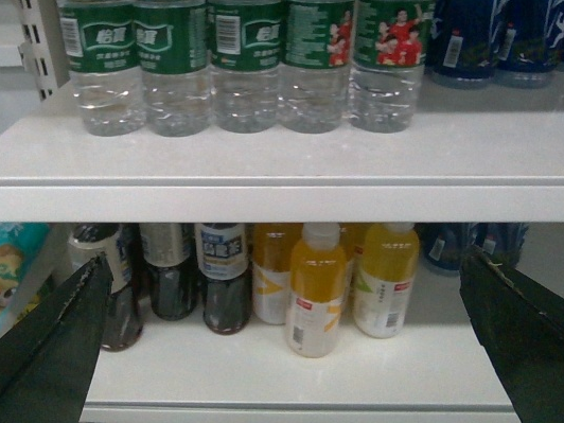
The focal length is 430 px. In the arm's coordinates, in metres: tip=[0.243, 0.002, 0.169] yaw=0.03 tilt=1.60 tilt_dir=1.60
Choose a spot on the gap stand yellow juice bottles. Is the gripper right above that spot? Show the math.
Gap stand yellow juice bottles: pixel (317, 285)
Where the gripper would land: below the picture
Offset right in the picture: about 0.072 m
Offset up in the picture: about 0.277 m
Picture right, in the arm's axes = (cos(yaw), sin(yaw)) = (cos(0.03), sin(0.03)) = (1.000, 0.030)
Picture up, in the arm's axes = (-sin(yaw), cos(yaw)) = (-0.030, 1.000)
Move = offset right * picture right + offset up * picture up = 0.072 * (1.000, 0.030) + 0.277 * (-0.030, 1.000) = (0.064, 0.279) m
New position = tip + move = (0.243, 0.002) + (0.064, 0.279) = (0.307, 0.281) m
Distance to move = sqrt(0.064^2 + 0.279^2) = 0.286 m
Lined up (within 0.02 m)? 0.286 >= 0.02, so no
